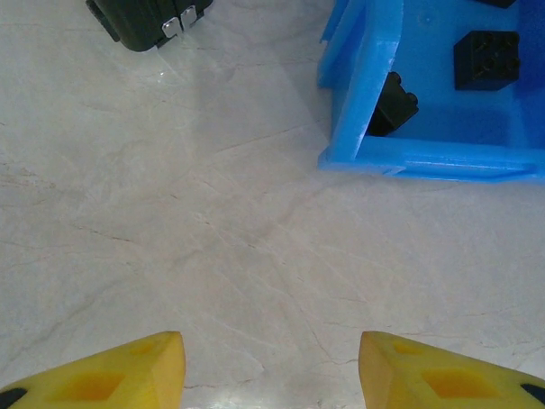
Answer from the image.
The gripper's remaining advance to be level with the blue bin at (501,135) is 6.8 inches.
To center the blue bin at (501,135) on the tool axis, the gripper moves 6.3 inches to the right and 0.7 inches up.
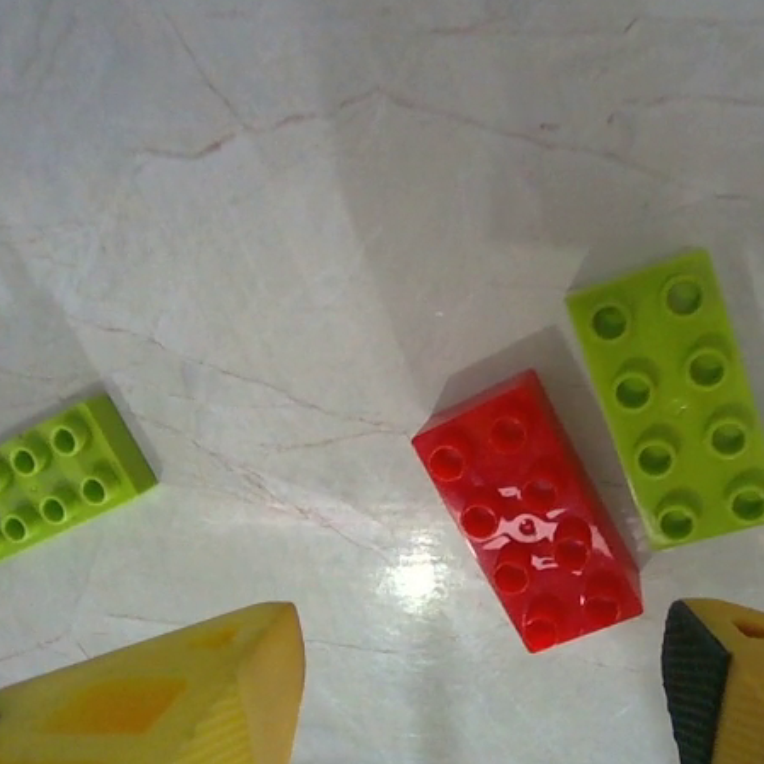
The gripper's remaining advance to be level with the lime green lego at (654,327) is 2.7 inches.
To center the lime green lego at (654,327) on the tool axis, the gripper moves 1.5 inches to the right and 0.8 inches up.
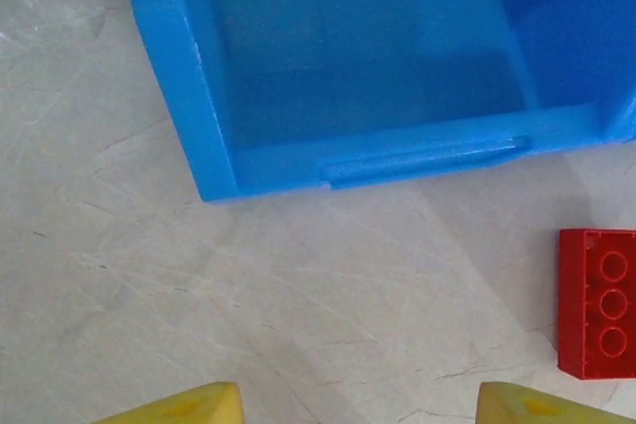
The gripper's remaining advance to be level with the blue bin at (332,44) is 6.5 inches.
To center the blue bin at (332,44) on the tool axis, the gripper moves 0.4 inches to the left and 1.7 inches up.
